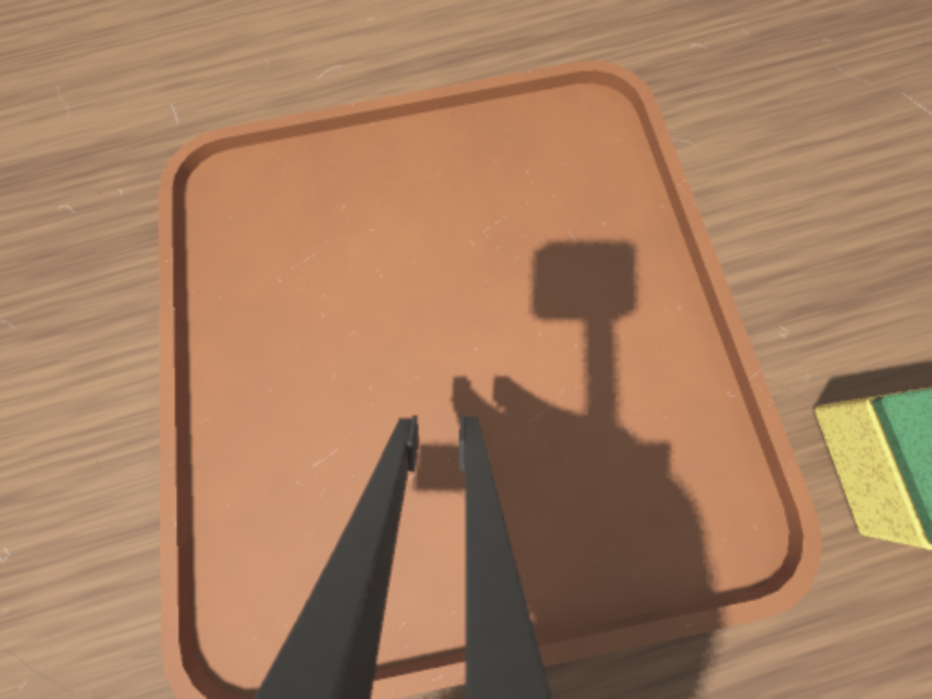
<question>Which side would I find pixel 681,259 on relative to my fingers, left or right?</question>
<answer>Right</answer>
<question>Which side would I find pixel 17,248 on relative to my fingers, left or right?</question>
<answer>Left</answer>
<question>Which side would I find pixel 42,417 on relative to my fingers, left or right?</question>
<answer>Left</answer>
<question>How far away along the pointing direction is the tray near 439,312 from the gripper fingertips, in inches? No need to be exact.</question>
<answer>3 inches</answer>
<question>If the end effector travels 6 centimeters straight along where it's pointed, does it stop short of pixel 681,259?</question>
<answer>Yep</answer>
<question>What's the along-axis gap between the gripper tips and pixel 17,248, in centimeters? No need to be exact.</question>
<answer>12 centimeters</answer>
